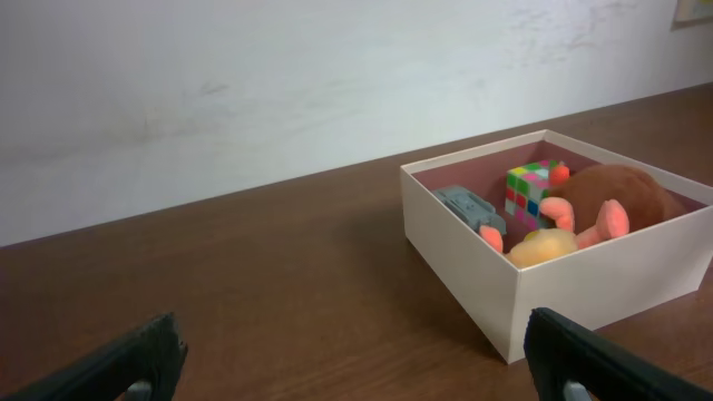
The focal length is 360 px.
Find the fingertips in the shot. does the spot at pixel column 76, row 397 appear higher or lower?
Lower.

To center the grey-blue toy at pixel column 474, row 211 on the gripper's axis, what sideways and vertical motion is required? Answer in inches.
4.3 inches to the right; 3.3 inches down.

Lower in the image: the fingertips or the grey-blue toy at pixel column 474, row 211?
The fingertips.

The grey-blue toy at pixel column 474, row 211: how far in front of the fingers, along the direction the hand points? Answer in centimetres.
22.8 centimetres.

